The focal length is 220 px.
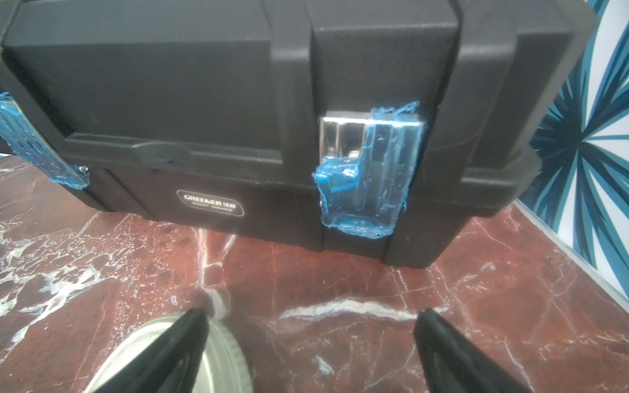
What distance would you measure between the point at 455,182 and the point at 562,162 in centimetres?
24.8

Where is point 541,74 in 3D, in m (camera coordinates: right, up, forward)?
(0.084, 0.040, 0.079)

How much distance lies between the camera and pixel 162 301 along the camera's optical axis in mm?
192

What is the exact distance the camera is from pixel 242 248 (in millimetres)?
221

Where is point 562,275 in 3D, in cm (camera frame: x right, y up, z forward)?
(21.1, -6.4, 18.3)

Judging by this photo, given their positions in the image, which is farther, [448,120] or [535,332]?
[535,332]

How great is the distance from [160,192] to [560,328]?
32.7cm

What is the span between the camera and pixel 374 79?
9.3 centimetres

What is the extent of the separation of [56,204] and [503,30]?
0.448 m

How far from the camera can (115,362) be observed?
0.120m

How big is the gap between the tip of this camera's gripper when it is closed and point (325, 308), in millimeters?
92

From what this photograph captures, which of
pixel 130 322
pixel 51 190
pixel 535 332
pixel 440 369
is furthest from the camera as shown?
pixel 51 190

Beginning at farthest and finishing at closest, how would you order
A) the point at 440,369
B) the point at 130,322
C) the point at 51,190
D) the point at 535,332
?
the point at 51,190 > the point at 130,322 > the point at 535,332 > the point at 440,369

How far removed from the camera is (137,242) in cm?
23.5

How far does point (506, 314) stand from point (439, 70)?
182 mm

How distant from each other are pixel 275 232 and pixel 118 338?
144mm

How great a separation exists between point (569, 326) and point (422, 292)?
9.8 cm

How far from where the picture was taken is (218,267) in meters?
0.209

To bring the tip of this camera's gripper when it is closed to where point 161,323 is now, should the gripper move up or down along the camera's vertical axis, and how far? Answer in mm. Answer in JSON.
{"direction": "down", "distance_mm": 22}

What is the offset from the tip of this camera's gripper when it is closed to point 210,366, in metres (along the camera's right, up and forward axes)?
(-0.053, -0.034, 0.021)

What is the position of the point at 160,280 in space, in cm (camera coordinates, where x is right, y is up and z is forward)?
(-13.8, -7.6, 20.5)

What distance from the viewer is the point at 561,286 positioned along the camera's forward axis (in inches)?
6.98

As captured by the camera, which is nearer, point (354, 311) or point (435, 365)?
point (435, 365)

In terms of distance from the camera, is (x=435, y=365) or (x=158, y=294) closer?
(x=435, y=365)

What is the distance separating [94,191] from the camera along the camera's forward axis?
0.228 metres

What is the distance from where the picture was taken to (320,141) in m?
0.111

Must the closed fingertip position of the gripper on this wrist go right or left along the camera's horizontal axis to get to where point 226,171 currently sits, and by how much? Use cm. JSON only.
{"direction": "left", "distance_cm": 5.3}
